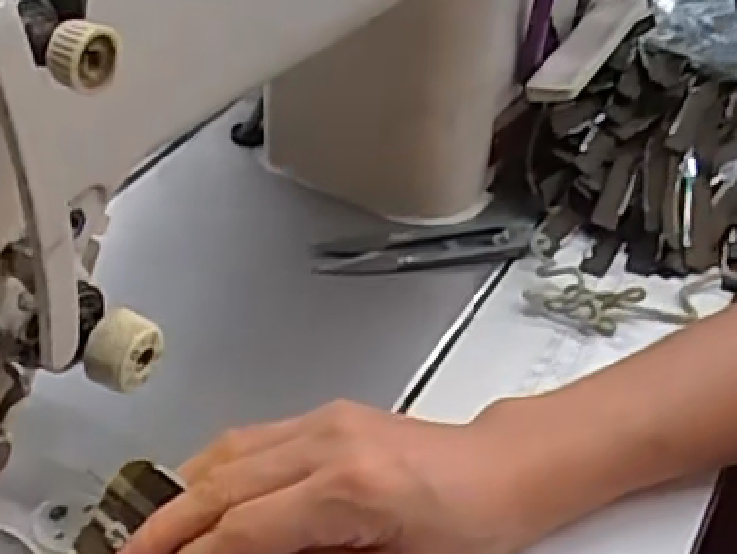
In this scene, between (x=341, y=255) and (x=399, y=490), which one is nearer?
(x=399, y=490)

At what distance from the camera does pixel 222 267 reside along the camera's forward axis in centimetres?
50.0

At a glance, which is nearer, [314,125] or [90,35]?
[90,35]

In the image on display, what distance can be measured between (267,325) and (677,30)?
11.32 inches

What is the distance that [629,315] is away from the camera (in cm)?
48.9

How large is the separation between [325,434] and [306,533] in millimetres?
33

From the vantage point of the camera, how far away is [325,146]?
0.55 meters

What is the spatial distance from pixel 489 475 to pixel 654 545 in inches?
2.95

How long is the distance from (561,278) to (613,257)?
39 millimetres

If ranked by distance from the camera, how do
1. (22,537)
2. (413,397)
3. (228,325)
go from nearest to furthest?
(22,537), (413,397), (228,325)

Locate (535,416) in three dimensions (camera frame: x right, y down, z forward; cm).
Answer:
(6.2, 5.2, 40.6)

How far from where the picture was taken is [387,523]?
345 mm

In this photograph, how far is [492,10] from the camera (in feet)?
1.67

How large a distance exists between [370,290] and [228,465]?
0.519ft

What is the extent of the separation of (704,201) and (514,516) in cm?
23.4

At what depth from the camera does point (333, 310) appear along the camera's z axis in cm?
50.5

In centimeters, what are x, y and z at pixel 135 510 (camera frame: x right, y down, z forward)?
(-7.8, 7.8, 37.4)

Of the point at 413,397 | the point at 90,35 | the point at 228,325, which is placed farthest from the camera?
the point at 228,325

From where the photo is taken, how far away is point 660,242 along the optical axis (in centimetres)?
51.8

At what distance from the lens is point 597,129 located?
553mm

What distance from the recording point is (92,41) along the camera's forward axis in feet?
0.73

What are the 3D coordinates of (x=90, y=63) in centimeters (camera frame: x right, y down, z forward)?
(-5.7, -4.4, 22.8)

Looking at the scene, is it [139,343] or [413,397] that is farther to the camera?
[413,397]
